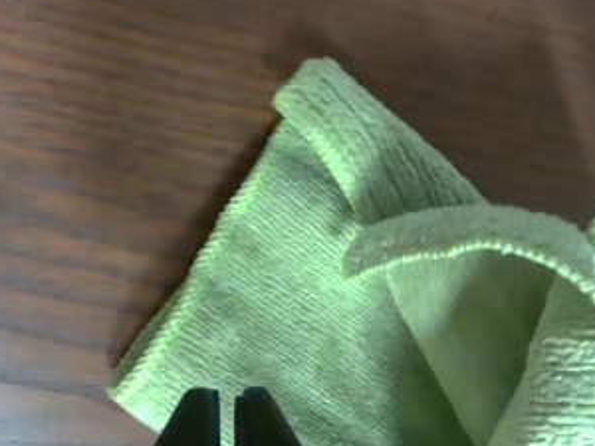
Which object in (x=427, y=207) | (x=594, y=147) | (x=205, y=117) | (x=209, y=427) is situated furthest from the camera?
(x=594, y=147)

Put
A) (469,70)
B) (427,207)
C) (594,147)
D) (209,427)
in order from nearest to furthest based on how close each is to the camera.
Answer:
1. (209,427)
2. (427,207)
3. (469,70)
4. (594,147)

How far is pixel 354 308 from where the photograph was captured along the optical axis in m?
0.195

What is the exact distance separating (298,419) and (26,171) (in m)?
0.109

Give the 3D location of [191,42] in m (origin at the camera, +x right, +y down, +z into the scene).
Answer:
(-0.035, -0.058, 0.203)

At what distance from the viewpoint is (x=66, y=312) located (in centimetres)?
19.4

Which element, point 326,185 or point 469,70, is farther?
point 469,70

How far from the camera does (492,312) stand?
7.55 inches

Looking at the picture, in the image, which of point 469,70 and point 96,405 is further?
point 469,70

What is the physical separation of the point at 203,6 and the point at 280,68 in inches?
1.29

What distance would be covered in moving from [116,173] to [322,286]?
0.072 m

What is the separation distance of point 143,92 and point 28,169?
4.3 cm

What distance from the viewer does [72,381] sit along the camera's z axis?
0.645ft

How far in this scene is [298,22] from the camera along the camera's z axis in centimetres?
21.7

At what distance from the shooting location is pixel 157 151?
0.201 m

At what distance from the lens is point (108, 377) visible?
7.91 inches

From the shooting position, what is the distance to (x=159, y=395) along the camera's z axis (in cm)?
19.2

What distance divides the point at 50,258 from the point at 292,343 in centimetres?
7.8

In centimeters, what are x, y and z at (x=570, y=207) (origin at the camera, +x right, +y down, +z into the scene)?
(10.6, -0.7, 26.9)

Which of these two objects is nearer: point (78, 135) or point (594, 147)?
point (78, 135)

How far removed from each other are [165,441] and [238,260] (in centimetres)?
11.9

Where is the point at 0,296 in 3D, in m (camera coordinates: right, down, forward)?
(-0.090, 0.022, 0.186)

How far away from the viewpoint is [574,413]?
139 millimetres
